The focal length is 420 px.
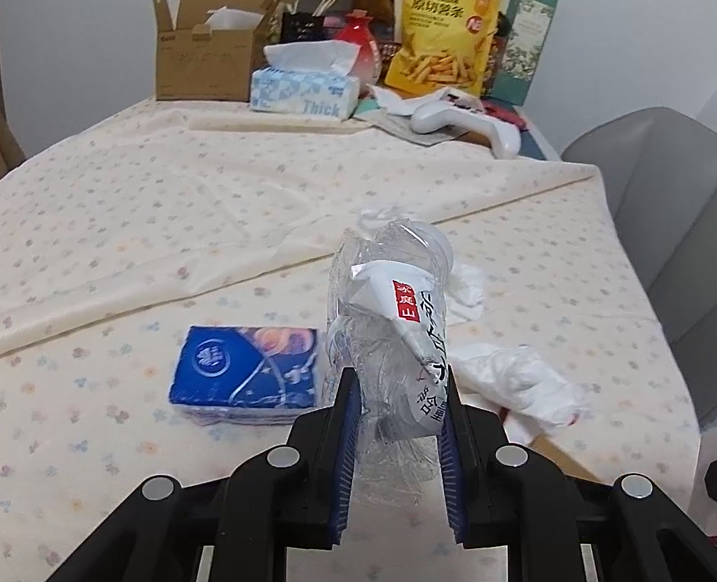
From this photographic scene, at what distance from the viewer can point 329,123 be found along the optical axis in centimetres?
49.1

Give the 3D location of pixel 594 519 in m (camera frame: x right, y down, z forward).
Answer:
(0.043, 0.044, 0.060)

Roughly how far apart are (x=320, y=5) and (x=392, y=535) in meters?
0.90

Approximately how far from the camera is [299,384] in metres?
0.19

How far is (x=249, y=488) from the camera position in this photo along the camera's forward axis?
0.230ft

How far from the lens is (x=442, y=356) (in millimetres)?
101

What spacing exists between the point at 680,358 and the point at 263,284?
57.3cm

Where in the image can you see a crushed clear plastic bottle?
(394, 308)

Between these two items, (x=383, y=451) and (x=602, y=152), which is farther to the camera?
(x=602, y=152)

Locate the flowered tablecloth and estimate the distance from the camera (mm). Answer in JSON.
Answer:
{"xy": [57, 248], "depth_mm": 272}

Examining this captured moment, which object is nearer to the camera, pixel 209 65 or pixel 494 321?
pixel 494 321

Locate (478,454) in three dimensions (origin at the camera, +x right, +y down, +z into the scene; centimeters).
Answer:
(2.5, 3.5, 8.2)

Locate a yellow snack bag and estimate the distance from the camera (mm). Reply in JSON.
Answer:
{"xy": [445, 28], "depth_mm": 656}

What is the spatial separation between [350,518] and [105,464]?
0.398 feet

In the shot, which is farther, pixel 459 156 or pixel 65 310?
pixel 459 156

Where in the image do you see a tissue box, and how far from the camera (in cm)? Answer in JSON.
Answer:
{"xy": [303, 89], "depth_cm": 50.2}

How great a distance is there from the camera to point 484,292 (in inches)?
11.75

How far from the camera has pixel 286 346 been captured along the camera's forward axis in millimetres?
212

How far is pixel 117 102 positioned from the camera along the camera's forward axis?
1.05 meters

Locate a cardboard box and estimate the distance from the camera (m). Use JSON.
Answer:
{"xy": [205, 45], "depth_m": 0.506}

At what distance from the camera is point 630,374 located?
25.0 cm

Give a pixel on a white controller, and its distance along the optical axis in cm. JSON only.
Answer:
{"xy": [462, 119], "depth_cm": 53.1}

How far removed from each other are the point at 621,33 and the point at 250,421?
1125mm
